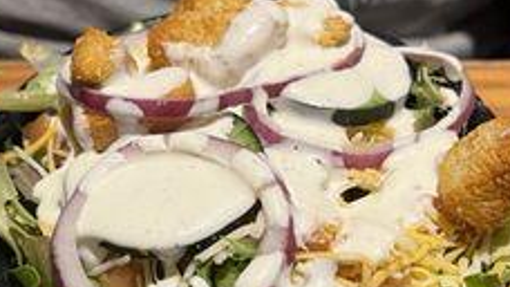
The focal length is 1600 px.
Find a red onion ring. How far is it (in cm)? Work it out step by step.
Location: (197, 102)
Endpoints: (63, 95), (359, 61)
Span in pixels = √((359 − 63)² + (95 − 61)²) = 298 px
Actual span ≈ 8.4 cm
Distance from the camera = focal length × actual span ÷ span in pixels = 1600 × 8.4 ÷ 298 = 45.1 cm
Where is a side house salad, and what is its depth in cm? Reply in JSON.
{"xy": [256, 202], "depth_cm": 42.4}
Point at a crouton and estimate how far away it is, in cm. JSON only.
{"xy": [486, 178], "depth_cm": 42.1}
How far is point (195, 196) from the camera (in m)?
0.43
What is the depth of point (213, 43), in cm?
45.6
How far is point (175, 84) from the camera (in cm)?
45.7
